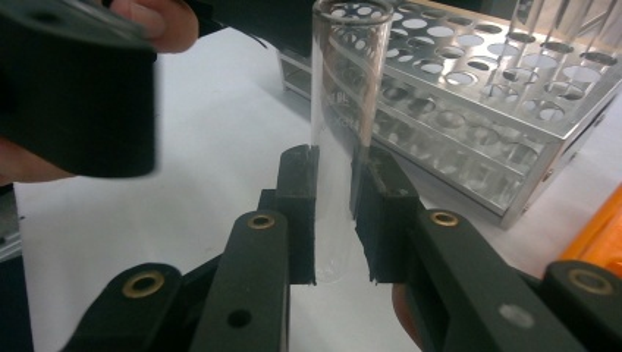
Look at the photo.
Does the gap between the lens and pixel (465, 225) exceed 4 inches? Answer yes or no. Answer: no
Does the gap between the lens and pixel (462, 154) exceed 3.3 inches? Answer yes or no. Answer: yes
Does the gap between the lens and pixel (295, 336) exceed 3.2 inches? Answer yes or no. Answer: yes
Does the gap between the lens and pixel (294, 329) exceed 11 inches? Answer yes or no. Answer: no
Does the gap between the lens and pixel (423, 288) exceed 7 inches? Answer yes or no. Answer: no
